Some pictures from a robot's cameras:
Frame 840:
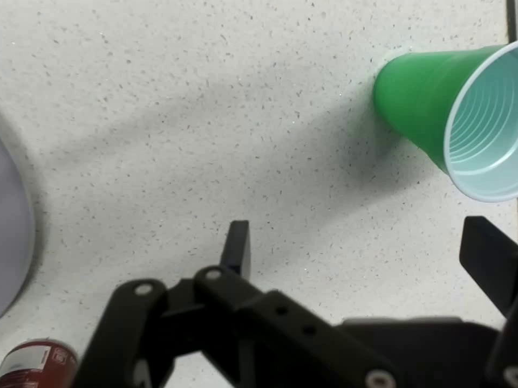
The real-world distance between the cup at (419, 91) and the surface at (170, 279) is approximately 9.6 inches.
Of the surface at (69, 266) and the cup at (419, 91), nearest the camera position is the cup at (419, 91).
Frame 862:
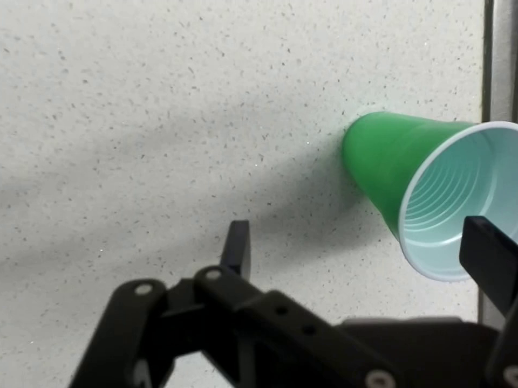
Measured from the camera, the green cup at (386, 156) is 8.8 inches away.
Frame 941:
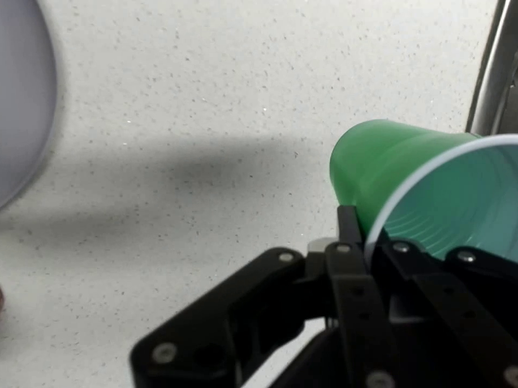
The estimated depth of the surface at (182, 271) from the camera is 14.9 inches.
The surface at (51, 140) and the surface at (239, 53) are 6.3 inches apart.
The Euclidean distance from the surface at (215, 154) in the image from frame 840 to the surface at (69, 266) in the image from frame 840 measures 5.7 inches.
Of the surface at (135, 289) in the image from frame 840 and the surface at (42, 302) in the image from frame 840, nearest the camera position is the surface at (135, 289) in the image from frame 840.
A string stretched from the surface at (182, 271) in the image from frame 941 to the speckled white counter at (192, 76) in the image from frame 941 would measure 7.1 inches.
